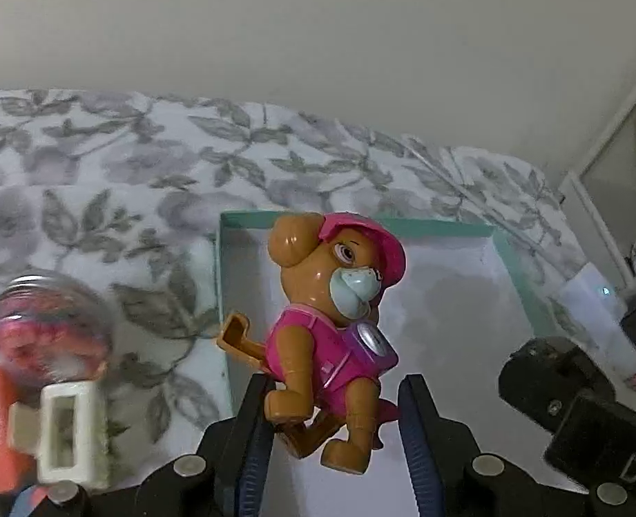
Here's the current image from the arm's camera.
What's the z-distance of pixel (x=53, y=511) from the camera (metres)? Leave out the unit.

0.061

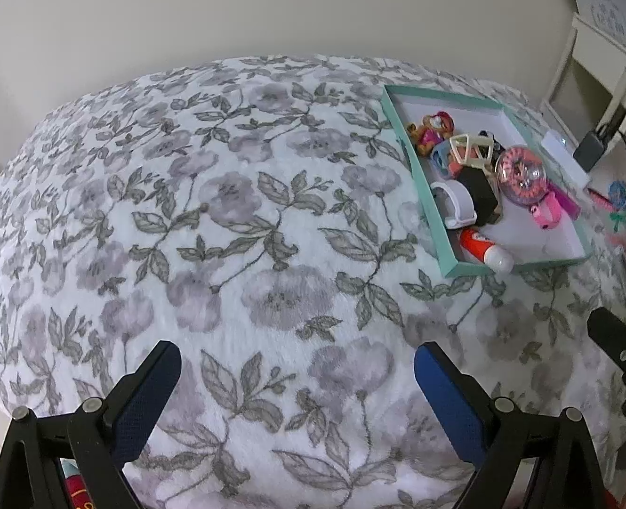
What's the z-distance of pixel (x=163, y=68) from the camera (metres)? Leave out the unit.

0.494

